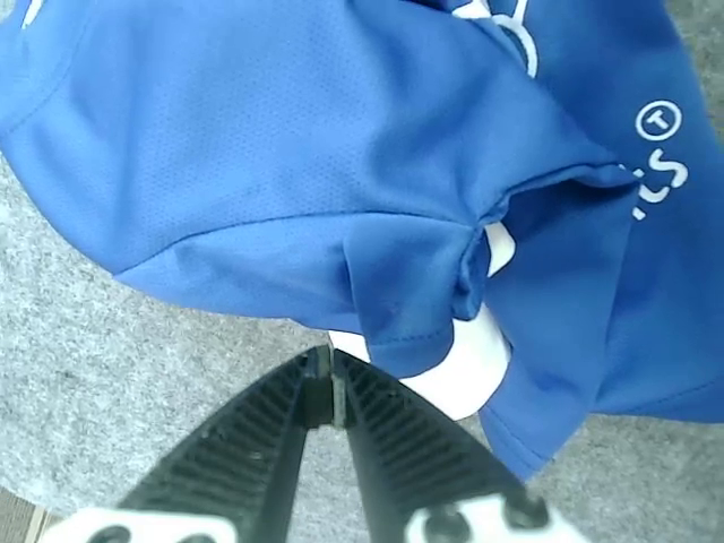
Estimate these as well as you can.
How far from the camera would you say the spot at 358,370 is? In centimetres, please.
about 12.5 cm
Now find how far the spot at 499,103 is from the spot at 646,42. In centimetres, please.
about 6.4 cm
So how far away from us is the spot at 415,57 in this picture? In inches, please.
about 4.8 in
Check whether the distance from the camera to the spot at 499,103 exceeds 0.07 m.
yes
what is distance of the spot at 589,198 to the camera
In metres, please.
about 0.150 m
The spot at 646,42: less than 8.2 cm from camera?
no
